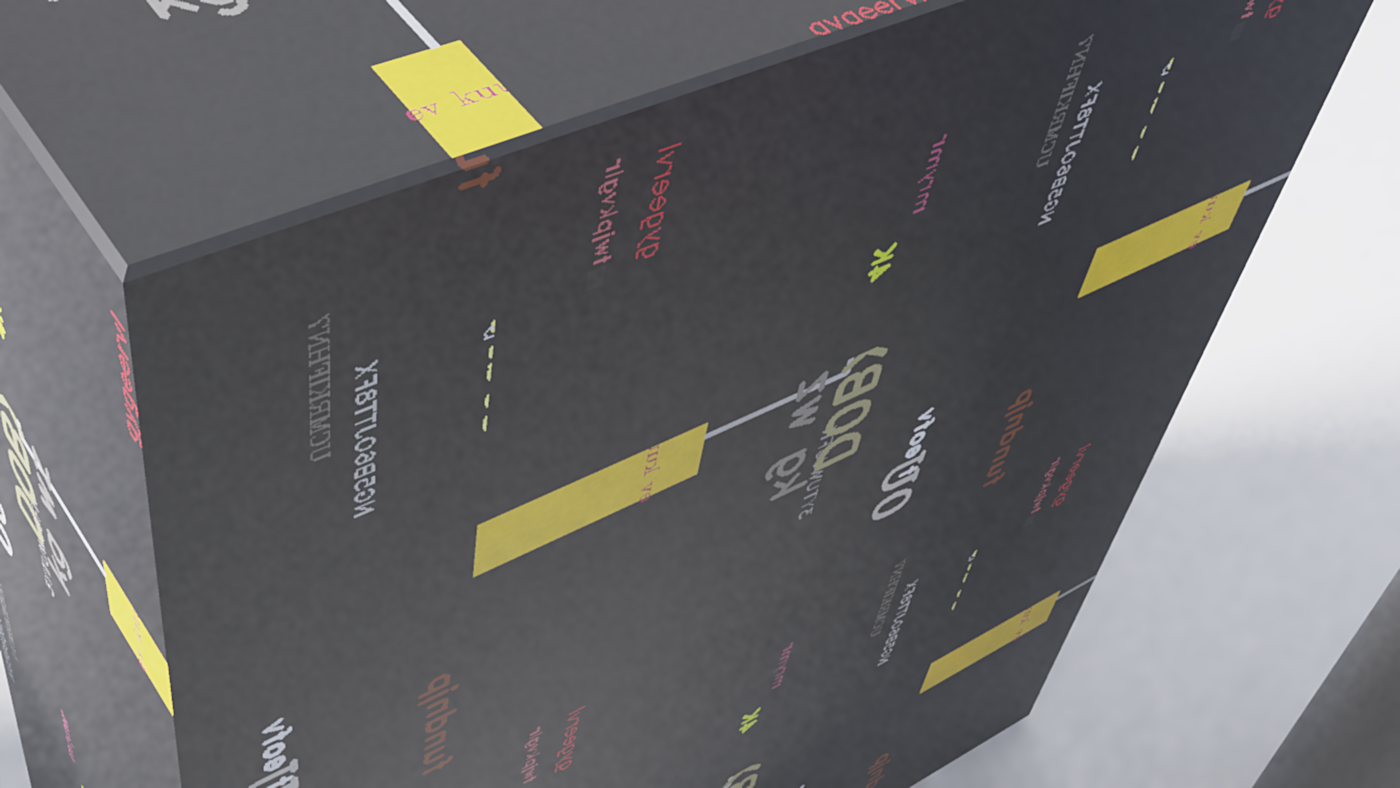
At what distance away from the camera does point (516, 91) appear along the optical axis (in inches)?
6.16

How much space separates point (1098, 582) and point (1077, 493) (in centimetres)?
9.4

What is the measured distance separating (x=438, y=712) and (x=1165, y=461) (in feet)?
0.76

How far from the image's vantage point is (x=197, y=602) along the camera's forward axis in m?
0.17

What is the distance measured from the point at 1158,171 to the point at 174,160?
0.13 m

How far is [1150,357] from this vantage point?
0.870ft

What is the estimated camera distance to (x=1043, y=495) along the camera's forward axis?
0.28 meters

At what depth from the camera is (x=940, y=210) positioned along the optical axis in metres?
0.20

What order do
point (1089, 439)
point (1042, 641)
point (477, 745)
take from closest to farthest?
point (477, 745) → point (1089, 439) → point (1042, 641)

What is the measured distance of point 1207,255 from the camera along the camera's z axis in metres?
0.25

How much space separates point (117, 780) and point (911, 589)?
0.371ft

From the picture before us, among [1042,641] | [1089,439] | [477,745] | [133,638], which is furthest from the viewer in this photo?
[1042,641]

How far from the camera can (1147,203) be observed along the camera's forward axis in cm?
23.1

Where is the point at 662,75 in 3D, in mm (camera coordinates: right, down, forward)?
(-3, -28, 161)

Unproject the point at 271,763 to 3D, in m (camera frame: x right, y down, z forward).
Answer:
(-0.045, 0.039, 0.194)

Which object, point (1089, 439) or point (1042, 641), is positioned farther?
point (1042, 641)

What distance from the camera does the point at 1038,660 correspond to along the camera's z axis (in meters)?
0.33

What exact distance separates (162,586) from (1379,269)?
364 millimetres

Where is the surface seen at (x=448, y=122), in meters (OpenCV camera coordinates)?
(-0.021, -0.022, 0.152)

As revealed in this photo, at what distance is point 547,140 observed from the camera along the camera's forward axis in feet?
0.51

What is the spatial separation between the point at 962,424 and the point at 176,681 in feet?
0.36

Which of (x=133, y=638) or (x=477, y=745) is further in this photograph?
(x=477, y=745)
